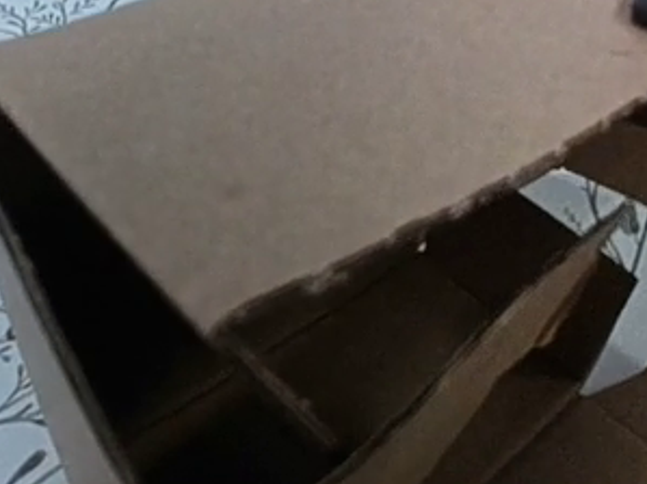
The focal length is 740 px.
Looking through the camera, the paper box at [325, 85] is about 2.8 in away.
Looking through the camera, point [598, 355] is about 6.5 in away.
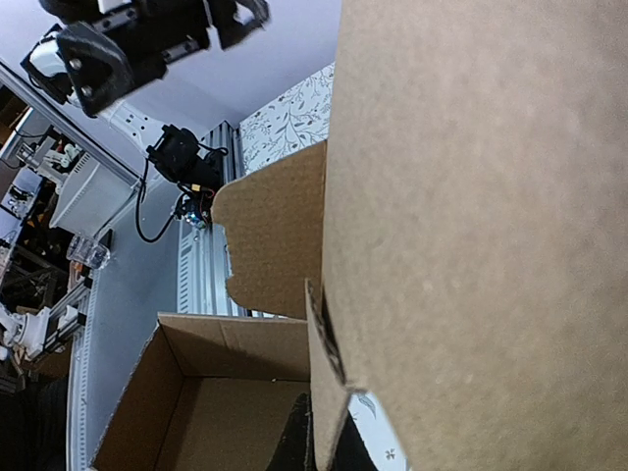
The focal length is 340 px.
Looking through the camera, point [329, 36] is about 26.3 in away.
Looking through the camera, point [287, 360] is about 7.3 in away.
